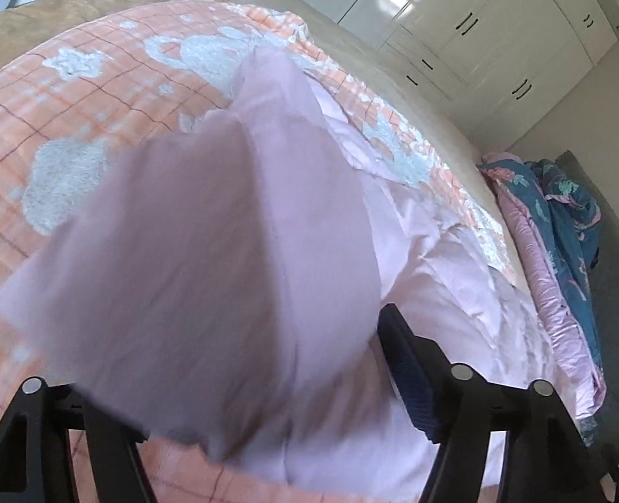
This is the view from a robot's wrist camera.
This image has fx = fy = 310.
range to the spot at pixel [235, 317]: 9 cm
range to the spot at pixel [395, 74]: 128 cm
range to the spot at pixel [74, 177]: 16 cm
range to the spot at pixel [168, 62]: 28 cm
